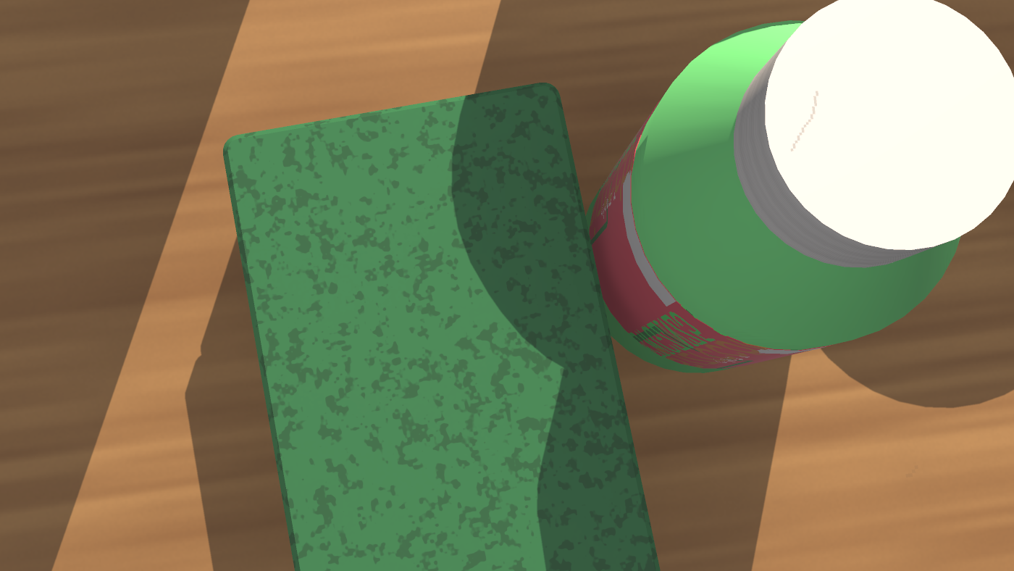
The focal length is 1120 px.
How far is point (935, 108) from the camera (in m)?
0.127
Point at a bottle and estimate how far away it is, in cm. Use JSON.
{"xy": [802, 184], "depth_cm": 12.5}
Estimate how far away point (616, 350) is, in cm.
21.9
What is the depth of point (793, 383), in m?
0.221
